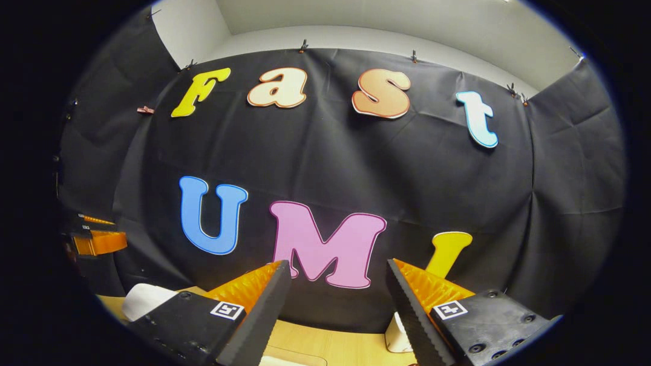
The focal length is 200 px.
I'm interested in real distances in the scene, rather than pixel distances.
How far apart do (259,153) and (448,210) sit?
64.0cm

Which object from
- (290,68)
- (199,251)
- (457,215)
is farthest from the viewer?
(290,68)

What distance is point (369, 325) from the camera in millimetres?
539

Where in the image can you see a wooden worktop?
(339, 352)

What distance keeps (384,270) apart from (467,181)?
1.407 feet

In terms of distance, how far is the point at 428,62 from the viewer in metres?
0.634

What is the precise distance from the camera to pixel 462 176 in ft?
1.717

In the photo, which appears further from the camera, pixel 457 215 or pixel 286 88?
pixel 286 88

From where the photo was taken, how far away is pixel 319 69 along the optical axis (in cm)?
65.5

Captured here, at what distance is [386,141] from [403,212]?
25.0cm

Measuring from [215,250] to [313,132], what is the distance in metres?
0.573

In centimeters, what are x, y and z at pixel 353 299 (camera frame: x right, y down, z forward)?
(9.0, 45.1, 54.4)

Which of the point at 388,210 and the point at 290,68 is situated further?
the point at 290,68

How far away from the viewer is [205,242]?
0.573 metres

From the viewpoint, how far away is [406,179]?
1.786 feet

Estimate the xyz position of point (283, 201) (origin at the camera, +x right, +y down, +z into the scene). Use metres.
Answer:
(-0.125, 0.063, 0.561)

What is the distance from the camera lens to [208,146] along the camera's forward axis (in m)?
0.611

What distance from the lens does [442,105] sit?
0.571 m
